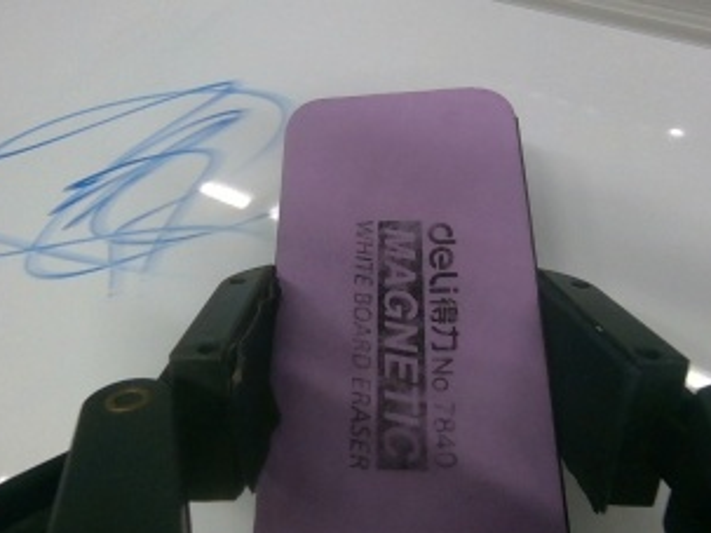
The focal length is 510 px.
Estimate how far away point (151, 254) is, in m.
0.14
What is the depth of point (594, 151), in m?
0.14
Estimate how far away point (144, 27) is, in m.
0.17
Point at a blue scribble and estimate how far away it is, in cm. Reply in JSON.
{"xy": [97, 238], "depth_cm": 14.2}
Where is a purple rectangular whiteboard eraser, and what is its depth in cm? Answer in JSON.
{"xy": [409, 477], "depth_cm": 7.8}
